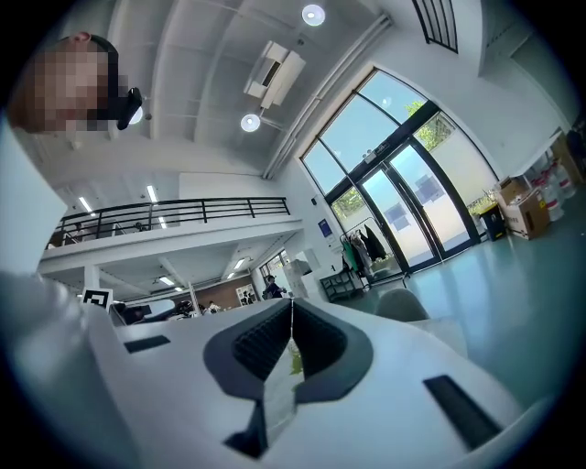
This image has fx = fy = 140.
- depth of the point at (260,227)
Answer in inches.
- Approximately 148.2 inches
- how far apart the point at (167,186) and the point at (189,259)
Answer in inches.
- Approximately 114.4 inches
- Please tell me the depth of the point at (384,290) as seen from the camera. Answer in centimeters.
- Approximately 260.2 centimeters
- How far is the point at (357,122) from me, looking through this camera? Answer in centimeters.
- Approximately 299.5 centimeters
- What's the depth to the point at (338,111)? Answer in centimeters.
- Approximately 328.9 centimeters
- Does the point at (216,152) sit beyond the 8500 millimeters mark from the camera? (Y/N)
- N
